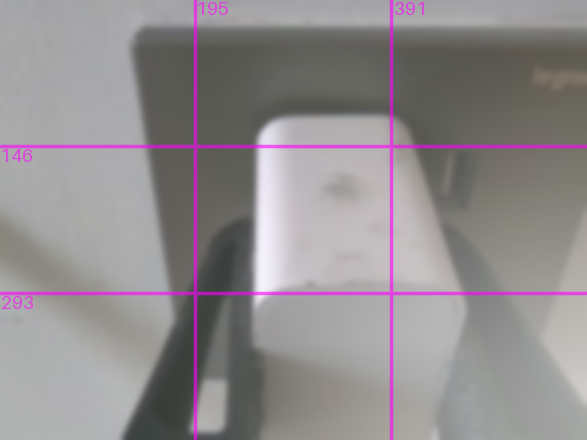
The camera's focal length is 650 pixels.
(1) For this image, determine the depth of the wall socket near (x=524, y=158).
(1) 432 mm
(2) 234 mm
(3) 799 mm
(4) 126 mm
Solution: (4) 126 mm
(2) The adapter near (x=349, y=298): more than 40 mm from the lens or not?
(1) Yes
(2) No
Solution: (1) Yes
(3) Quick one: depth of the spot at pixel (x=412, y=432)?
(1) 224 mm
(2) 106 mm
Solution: (2) 106 mm
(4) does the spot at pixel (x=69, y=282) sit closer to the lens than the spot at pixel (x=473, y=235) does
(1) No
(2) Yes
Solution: (1) No
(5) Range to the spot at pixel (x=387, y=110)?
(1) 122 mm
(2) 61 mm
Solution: (1) 122 mm
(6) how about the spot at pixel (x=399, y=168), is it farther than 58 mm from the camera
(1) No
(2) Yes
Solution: (2) Yes
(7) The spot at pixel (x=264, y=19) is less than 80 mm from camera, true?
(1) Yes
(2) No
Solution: (2) No
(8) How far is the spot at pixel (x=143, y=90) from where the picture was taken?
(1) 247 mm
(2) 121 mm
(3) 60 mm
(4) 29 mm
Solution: (2) 121 mm
